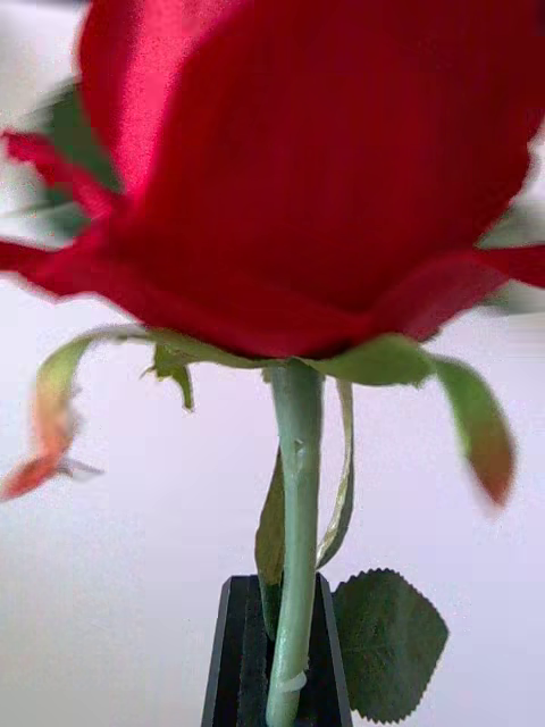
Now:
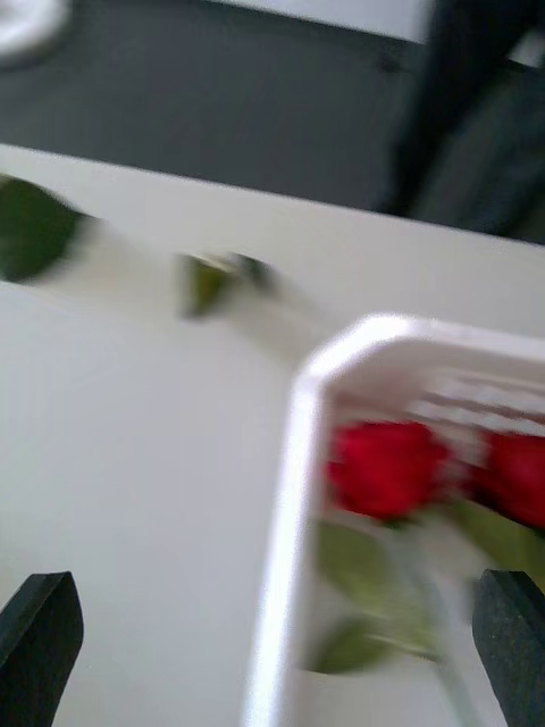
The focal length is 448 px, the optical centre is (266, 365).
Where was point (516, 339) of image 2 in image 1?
out of view
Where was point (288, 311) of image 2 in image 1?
out of view
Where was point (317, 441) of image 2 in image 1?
out of view
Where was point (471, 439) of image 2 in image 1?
out of view
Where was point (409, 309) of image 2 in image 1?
out of view
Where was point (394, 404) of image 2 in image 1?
out of view
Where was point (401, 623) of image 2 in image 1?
out of view
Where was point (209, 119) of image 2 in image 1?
out of view
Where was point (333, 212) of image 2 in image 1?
out of view
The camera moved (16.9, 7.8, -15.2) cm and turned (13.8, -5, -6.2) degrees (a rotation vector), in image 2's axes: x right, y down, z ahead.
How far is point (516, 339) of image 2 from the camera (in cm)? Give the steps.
Same point in image 1: out of view, so can't triangulate
Estimated depth ≈ 25.5 cm
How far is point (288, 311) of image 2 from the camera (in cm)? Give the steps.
Same point in image 1: out of view, so can't triangulate
Estimated depth ≈ 38.7 cm
